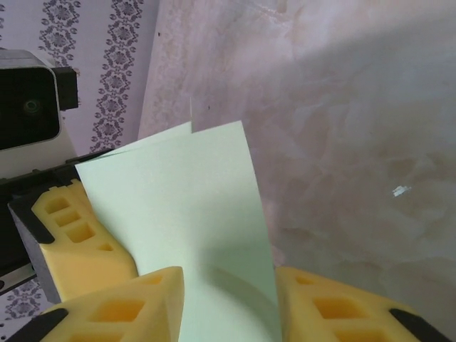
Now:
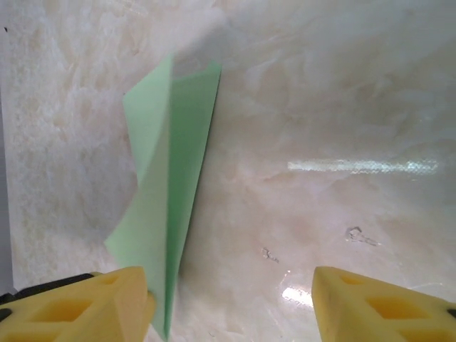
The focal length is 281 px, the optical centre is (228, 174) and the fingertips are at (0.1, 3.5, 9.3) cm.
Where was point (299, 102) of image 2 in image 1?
[332, 158]
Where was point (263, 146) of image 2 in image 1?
[291, 194]
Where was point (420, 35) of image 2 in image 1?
out of view
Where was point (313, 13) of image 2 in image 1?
[368, 60]
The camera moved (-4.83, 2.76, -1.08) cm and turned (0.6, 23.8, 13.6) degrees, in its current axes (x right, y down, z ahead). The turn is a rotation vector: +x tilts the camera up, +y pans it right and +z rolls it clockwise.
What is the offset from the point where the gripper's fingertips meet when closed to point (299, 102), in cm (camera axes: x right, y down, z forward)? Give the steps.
In image 1: (332, 158)
Lens distortion: small
Without the rotation = (332, 158) rotated by (-0.6, -23.8, -13.6) degrees = (206, 153)
Disparity in x = 206 - 299 = -93 px
Pixels from centre = 206 - 228 = -22 px
Depth = (focal length * move right - pixels from centre * move ahead) / disparity = (281 * (-4.83) - (-22) * (-1.08)) / (-93) = (-1357.23 - 23.76) / (-93) = -1380.99 / (-93) = 14.8 cm
Right of the camera = (x - centre x) * depth / focal length = (299 - 228) * 14.8 / 281 = 3.7 cm
Down from the camera = (y - centre y) * depth / focal length = (102 - 174) * 14.8 / 281 = -3.8 cm
Offset = (right, down, depth) - fingertips = (3.7, -3.8, 14.8) - (0.1, 3.5, 9.3) = (3.6, -7.3, 5.5) cm
Between the fingers? no
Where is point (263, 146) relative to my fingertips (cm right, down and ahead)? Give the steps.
In image 1: (291, 194)
Lens distortion: small
Without the rotation = (291, 194) rotated by (-0.6, -23.8, -13.6) degrees = (177, 195)
Disparity in x = 177 - 263 = -86 px
Pixels from centre = 177 - 228 = -51 px
Depth = (focal length * move right - pixels from centre * move ahead) / disparity = (281 * (-4.83) - (-51) * (-1.08)) / (-86) = (-1357.23 - 55.08) / (-86) = -1412.31 / (-86) = 16.4 cm
Right of the camera = (x - centre x) * depth / focal length = (263 - 228) * 16.4 / 281 = 2.0 cm
Down from the camera = (y - centre y) * depth / focal length = (146 - 174) * 16.4 / 281 = -1.6 cm
Offset = (right, down, depth) - fingertips = (2.0, -1.6, 16.4) - (0.1, 3.5, 9.3) = (1.9, -5.1, 7.1) cm
Between the fingers? no
